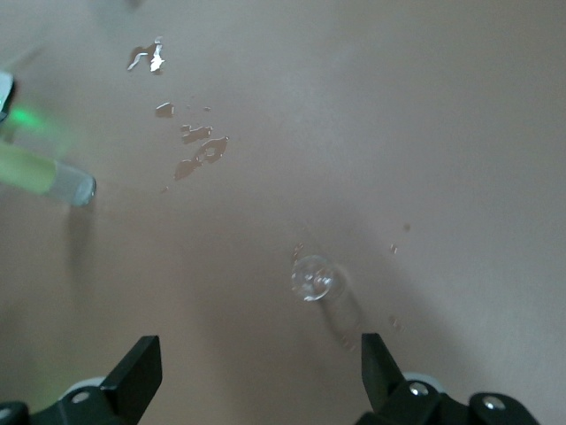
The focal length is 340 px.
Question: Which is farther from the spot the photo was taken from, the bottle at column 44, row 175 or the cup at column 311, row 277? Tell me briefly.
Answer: the bottle

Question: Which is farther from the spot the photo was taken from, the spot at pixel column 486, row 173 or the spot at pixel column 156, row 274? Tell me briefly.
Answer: the spot at pixel column 156, row 274

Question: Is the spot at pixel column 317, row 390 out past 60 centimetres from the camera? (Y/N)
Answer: N.

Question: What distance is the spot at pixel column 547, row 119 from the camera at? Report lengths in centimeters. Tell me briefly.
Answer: Looks like 39.1 centimetres.

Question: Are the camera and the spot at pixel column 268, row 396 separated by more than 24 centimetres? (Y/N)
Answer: Y.

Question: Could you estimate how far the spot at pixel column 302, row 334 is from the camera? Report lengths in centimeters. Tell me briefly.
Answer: It's roughly 44.3 centimetres from the lens.

